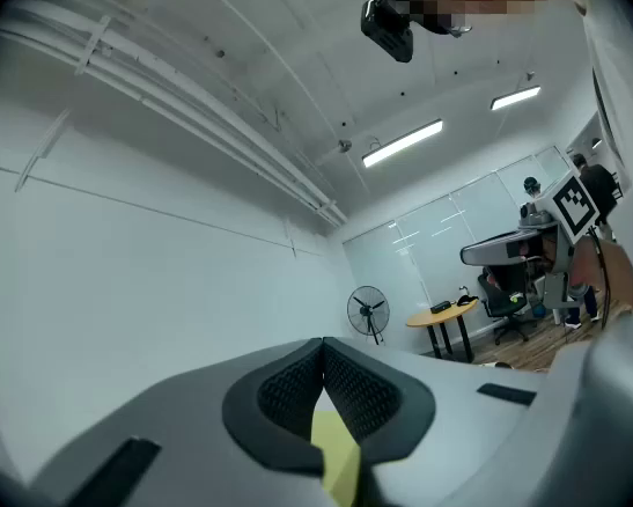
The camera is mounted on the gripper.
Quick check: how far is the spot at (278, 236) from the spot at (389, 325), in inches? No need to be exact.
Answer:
About 88 in.
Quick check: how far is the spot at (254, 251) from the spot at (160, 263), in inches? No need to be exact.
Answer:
About 33 in.
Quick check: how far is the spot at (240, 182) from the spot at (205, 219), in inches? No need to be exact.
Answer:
About 32 in.
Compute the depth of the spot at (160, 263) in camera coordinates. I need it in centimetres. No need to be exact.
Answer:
About 81 cm from the camera.
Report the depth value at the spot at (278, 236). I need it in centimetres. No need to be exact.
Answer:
About 207 cm.
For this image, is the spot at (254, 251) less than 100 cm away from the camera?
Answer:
No.
